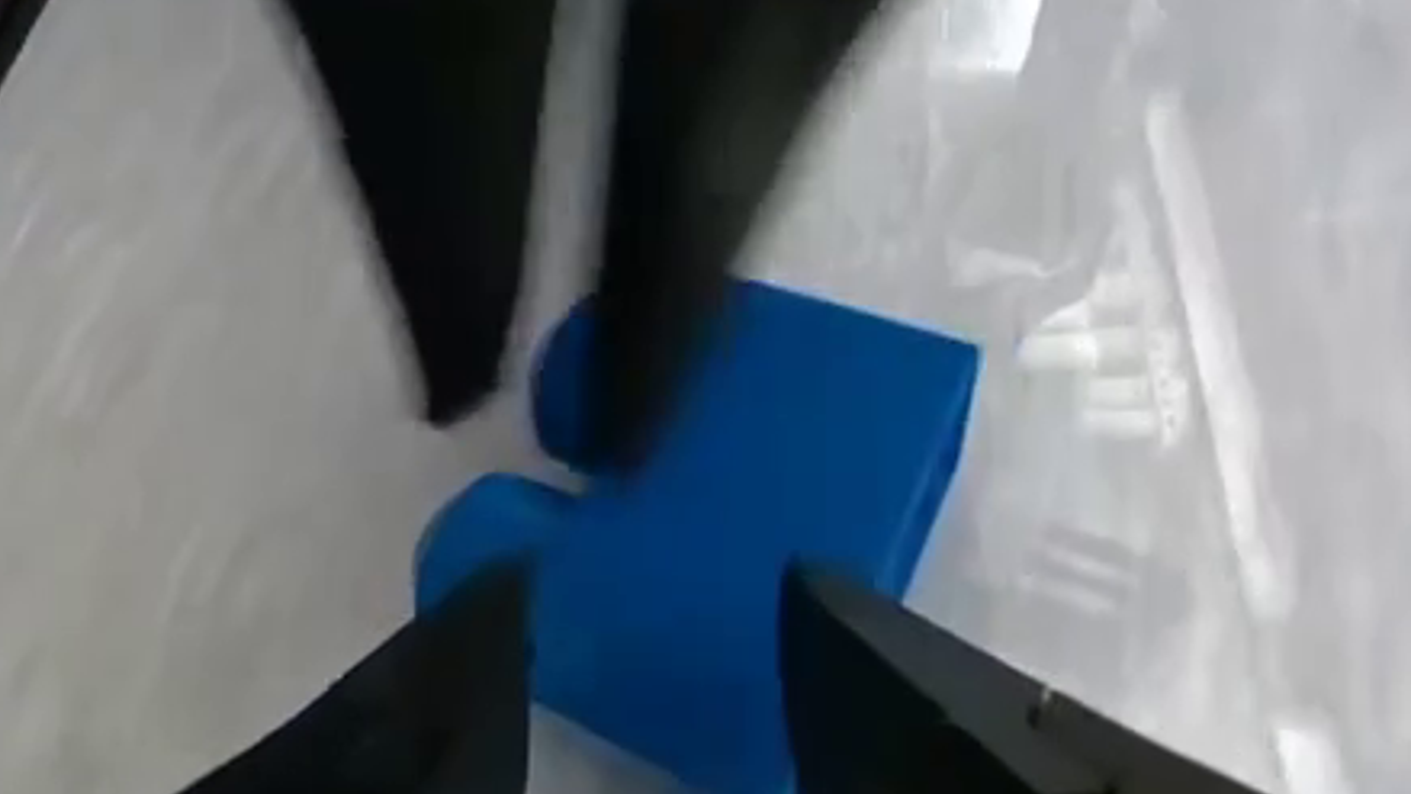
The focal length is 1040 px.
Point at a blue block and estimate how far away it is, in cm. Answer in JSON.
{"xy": [801, 464], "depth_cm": 11.9}
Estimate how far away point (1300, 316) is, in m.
0.15
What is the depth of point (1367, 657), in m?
0.13
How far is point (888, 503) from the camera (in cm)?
11.6
